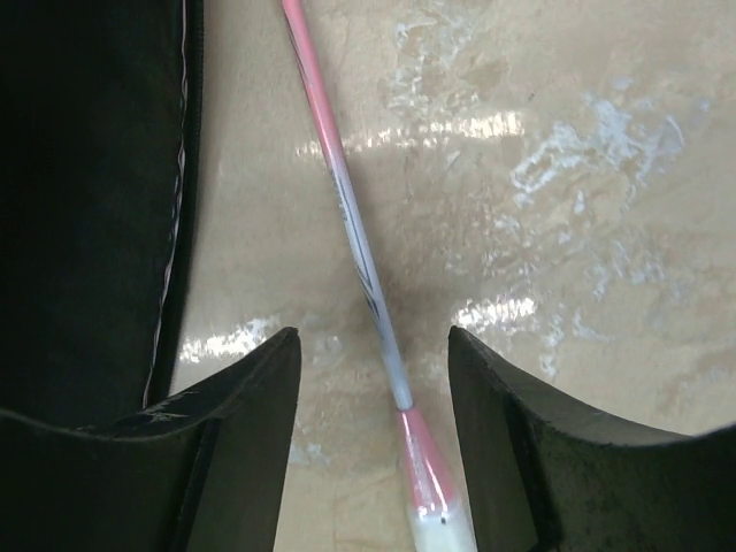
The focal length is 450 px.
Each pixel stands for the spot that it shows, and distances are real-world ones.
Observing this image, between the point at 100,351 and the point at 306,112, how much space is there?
13.0cm

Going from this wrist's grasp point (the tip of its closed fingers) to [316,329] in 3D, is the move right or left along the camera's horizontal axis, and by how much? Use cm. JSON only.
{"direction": "left", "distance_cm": 2.4}

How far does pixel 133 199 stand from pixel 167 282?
35 millimetres

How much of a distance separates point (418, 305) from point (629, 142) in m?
0.10

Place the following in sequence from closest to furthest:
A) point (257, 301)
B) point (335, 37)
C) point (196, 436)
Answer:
point (196, 436) → point (335, 37) → point (257, 301)

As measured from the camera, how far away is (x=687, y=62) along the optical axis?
0.17m

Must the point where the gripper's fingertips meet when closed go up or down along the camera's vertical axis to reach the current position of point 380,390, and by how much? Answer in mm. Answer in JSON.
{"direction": "down", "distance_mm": 29}

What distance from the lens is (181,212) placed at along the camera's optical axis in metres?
0.18

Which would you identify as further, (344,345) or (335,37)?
(344,345)

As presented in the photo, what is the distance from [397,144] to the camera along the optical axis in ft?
0.57

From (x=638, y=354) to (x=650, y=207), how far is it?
0.207 feet

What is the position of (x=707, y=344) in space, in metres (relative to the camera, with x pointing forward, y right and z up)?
(0.194, 0.143, -0.027)

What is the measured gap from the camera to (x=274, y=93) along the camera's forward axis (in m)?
0.17

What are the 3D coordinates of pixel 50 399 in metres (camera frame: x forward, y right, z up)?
(0.184, -0.135, -0.048)

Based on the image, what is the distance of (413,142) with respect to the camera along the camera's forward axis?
0.17 m

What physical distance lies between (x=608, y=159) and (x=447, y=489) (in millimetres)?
157

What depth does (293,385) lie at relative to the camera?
0.441 ft

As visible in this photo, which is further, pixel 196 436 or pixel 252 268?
pixel 252 268

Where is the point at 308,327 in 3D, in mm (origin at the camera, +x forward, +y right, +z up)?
(190, -29, -18)

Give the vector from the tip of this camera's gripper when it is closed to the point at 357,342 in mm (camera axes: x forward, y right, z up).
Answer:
(42, -7, -7)

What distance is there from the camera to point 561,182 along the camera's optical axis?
178 millimetres

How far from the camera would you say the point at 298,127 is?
17.2 cm

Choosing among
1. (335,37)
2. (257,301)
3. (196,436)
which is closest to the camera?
(196,436)

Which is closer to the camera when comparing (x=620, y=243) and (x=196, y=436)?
(x=196, y=436)

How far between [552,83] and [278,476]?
0.16 meters

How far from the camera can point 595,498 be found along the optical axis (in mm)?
55

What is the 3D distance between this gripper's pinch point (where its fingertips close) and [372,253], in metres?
0.04
